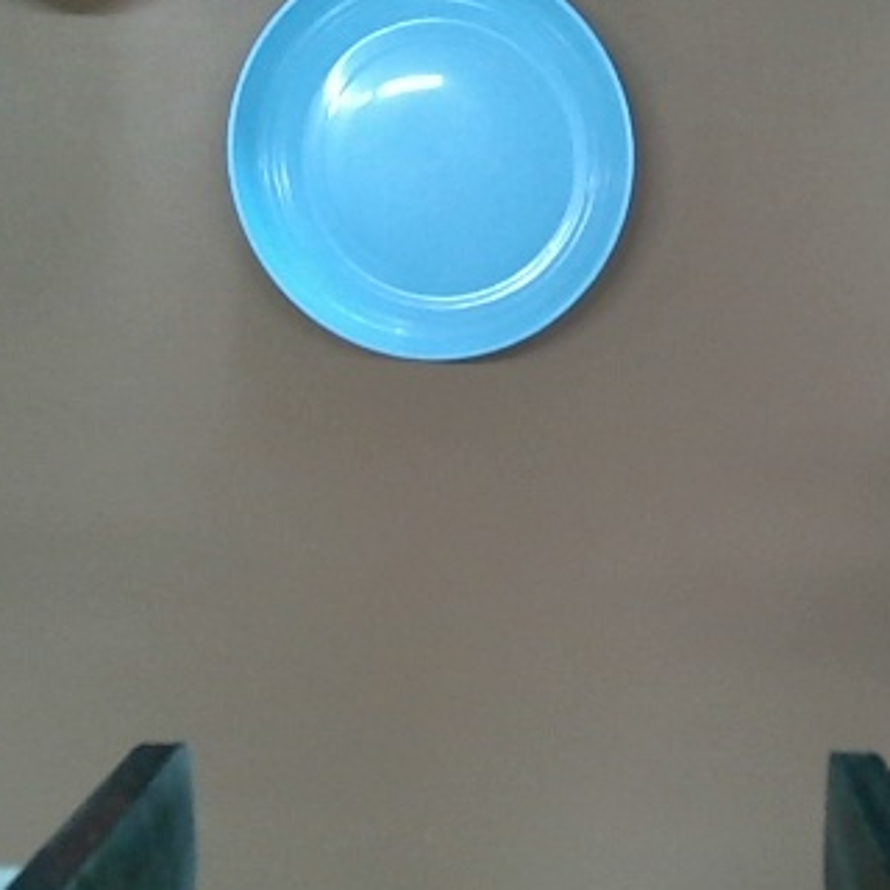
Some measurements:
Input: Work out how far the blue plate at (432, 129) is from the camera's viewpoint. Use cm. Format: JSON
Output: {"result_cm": 54.0}
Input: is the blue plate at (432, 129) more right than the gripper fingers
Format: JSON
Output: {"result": false}
